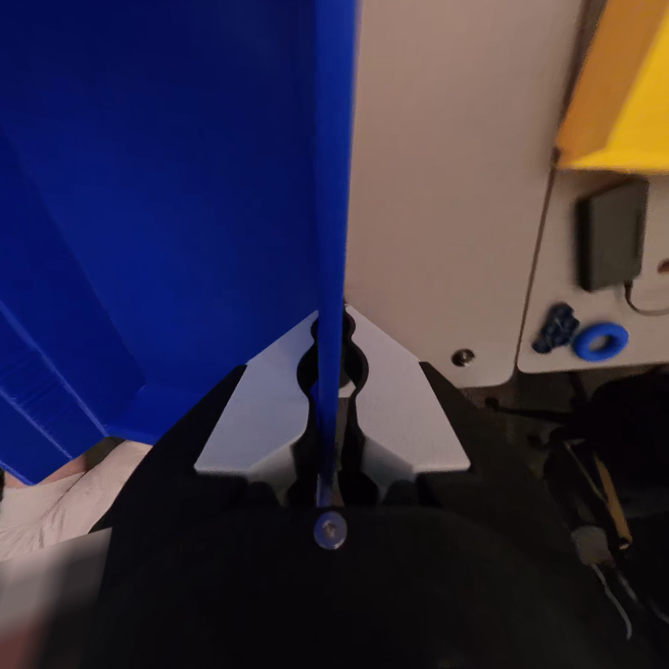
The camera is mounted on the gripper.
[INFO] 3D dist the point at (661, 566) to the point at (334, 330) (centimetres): 114.4
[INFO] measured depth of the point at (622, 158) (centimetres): 27.9
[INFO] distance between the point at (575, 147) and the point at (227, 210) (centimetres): 34.2
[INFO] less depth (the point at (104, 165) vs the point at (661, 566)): point at (104, 165)
